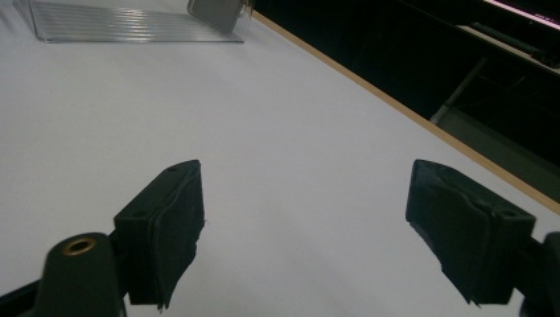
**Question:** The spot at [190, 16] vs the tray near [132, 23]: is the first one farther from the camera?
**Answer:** yes

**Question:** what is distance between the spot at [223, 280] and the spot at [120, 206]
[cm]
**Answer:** ~7.6 cm

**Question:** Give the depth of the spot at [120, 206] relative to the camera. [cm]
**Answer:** ~17.0 cm

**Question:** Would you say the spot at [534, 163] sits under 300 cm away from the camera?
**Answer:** yes

